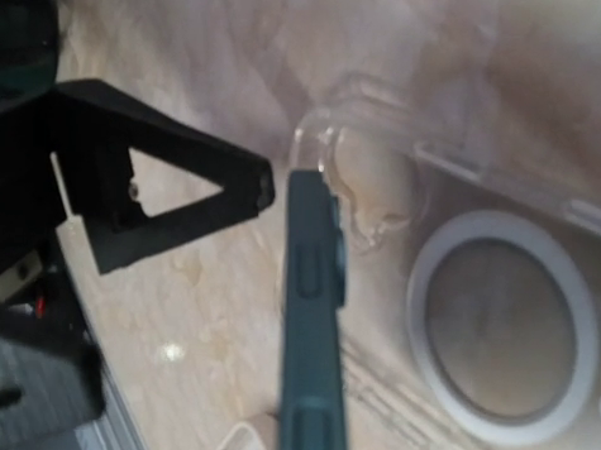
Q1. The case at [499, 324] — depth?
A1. Around 5.8 inches.

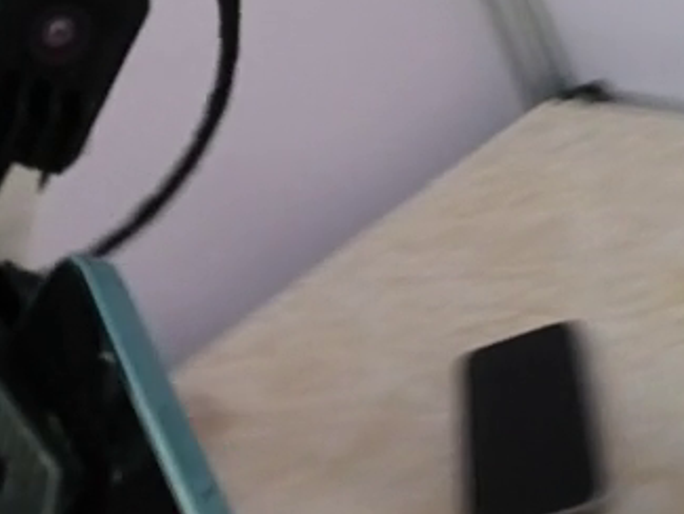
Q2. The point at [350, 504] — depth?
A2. Around 21.8 inches.

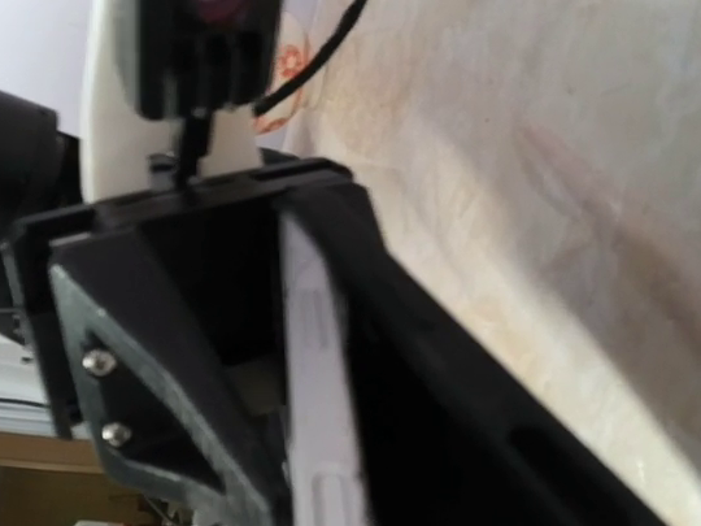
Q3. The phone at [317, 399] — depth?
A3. Around 3.4 inches.

